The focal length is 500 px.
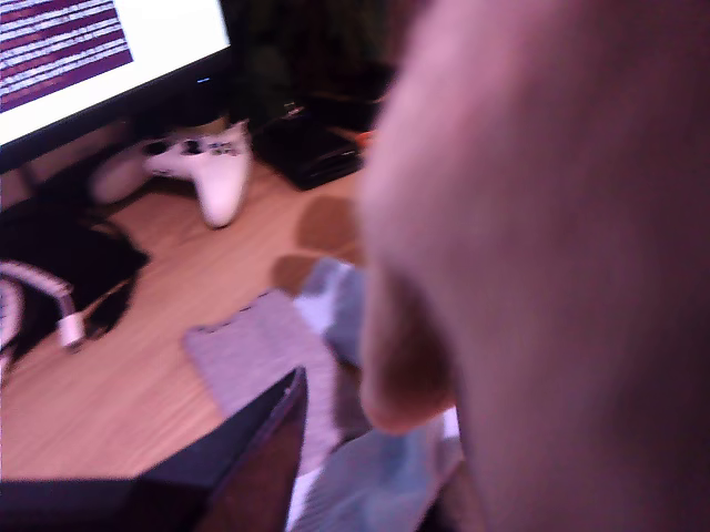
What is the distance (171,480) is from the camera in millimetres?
80

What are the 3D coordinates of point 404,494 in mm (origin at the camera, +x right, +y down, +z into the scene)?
(21, 110, 249)

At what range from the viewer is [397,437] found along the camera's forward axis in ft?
0.900

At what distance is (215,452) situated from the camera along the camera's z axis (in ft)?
0.292

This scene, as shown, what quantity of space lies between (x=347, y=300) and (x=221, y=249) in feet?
0.480

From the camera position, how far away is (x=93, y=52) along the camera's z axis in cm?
37.5

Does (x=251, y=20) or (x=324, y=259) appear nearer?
(x=324, y=259)

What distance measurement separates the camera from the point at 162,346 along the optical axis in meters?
0.367

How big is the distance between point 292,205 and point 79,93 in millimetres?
200

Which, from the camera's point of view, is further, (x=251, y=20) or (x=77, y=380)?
(x=251, y=20)

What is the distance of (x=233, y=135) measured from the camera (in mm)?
546

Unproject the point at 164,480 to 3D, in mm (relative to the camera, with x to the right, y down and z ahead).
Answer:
(-31, 33, 80)

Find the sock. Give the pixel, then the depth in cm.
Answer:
(272, 353), 34.4 cm

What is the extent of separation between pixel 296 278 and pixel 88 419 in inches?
7.01

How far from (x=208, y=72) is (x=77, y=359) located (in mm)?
279

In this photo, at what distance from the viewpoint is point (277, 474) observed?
0.105 m

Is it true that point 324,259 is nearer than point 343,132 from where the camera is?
Yes

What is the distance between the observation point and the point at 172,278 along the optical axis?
42.2 centimetres
